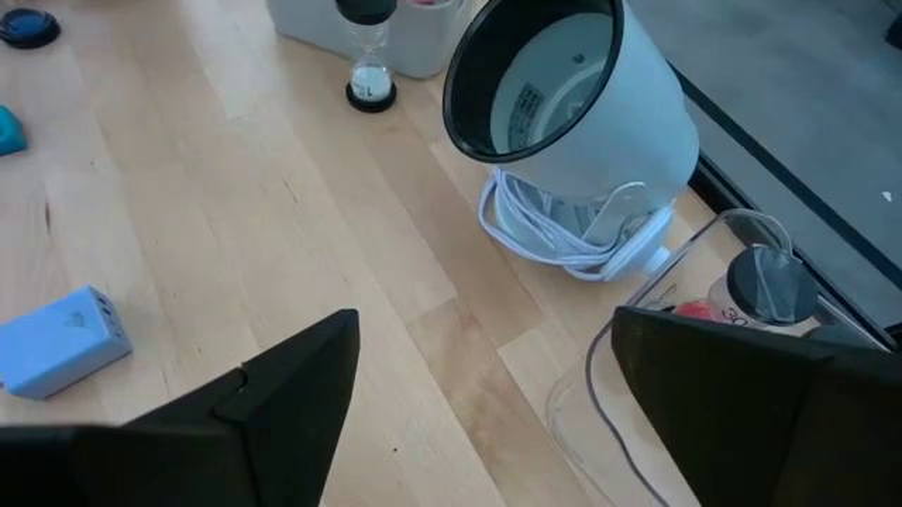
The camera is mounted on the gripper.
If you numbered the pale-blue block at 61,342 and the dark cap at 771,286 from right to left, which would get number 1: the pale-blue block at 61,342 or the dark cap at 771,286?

the dark cap

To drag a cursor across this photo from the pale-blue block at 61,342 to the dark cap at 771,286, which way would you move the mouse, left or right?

right

